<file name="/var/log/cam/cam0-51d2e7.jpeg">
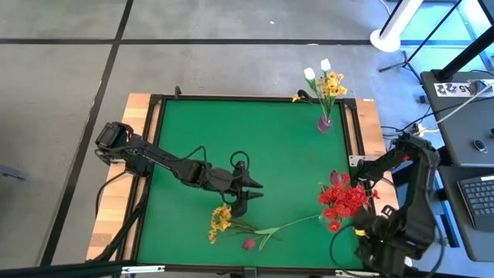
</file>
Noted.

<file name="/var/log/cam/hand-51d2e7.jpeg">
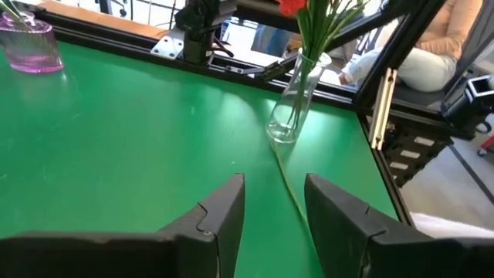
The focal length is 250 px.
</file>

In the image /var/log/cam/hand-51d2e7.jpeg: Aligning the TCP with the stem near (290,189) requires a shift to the right.
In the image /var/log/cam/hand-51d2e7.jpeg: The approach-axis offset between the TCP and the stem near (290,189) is 203 millimeters.
